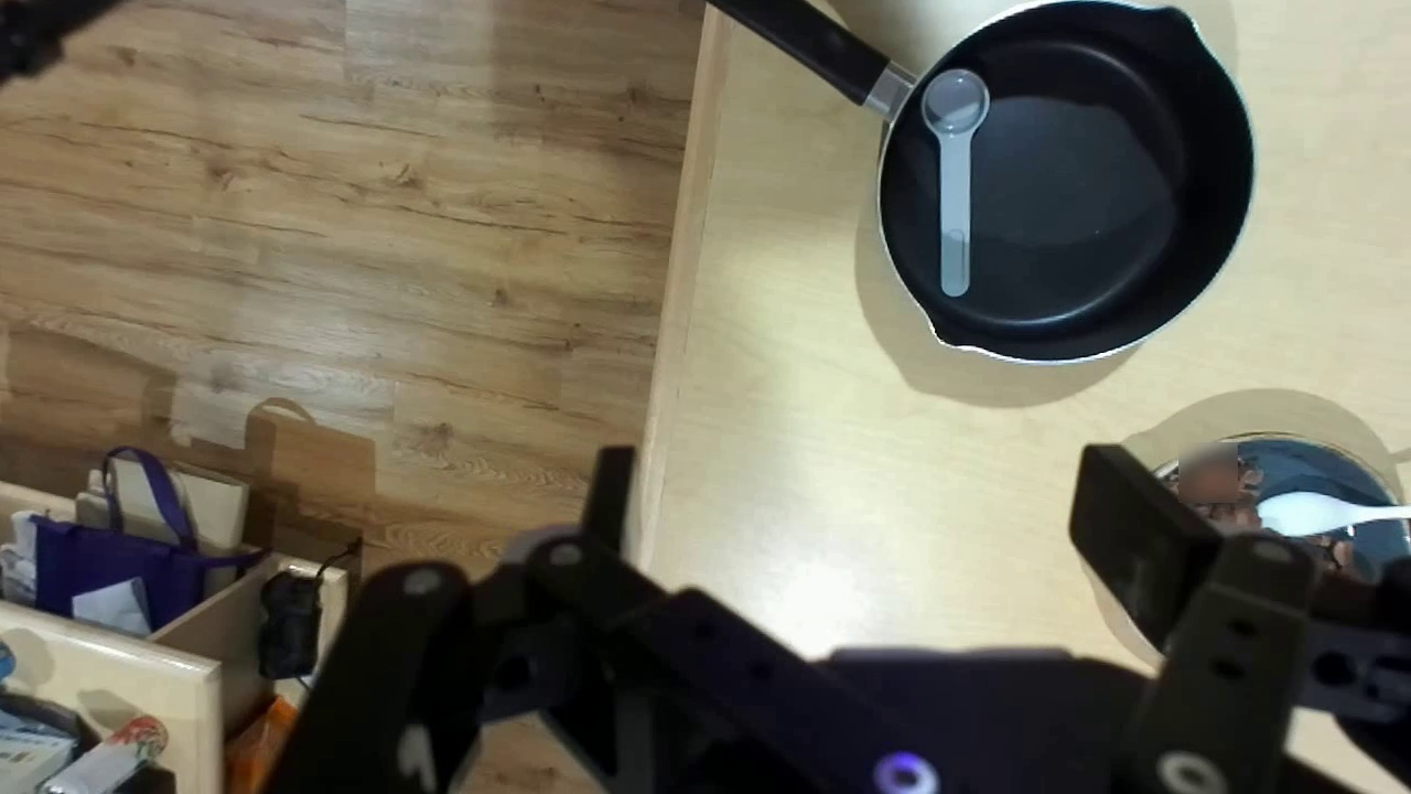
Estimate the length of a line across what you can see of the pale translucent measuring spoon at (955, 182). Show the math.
Actual size ≈ 14.7 cm
Edge pixels: (955, 70), (955, 296)
Size in pixels = 296 - 70 = 226 px
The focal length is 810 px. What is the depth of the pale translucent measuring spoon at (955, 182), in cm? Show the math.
Depth = focal length * actual size / size in pixels = 810 * 14.7 / 226 = 52.7 cm
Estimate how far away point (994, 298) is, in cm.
55.9
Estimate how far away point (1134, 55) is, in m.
0.49
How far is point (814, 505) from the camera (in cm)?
62.8
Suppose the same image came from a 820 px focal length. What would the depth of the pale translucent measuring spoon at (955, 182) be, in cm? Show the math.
Depth = focal length * actual size / size in pixels = 820 * 14.7 / 226 = 53.3 cm
